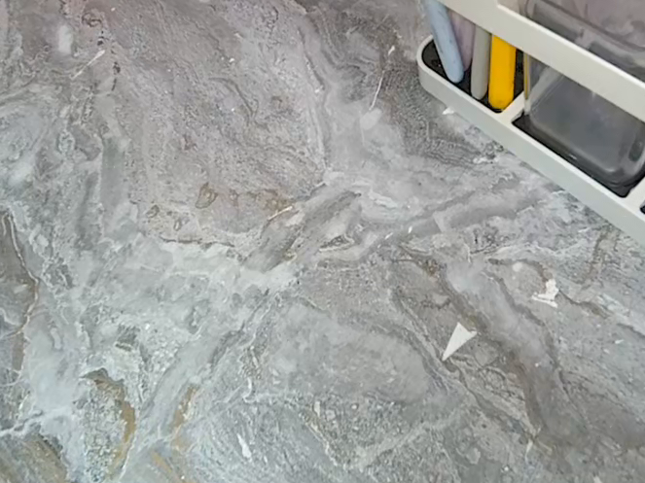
Prompt: Which is closer: pixel 640,445, pixel 84,21?
Response: pixel 640,445

Prompt: i need the depth for pixel 400,345
Measure in cm. Round it. Number only.
Response: 33

Prompt: In terms of distance from the camera, does pixel 483,402 exceed pixel 225,345? Return a boolean.
Response: false

Prompt: Find the depth of pixel 436,270. Measure in cm. Round it. Number only.
Response: 35

Prompt: Estimate the camera's range to pixel 458,347. Measure in cm. Round it. Number only.
Response: 32

Prompt: Estimate how far pixel 84,21 lies from pixel 225,345 in the physical scene. Measure in cm. Round it. Number only.
Response: 30

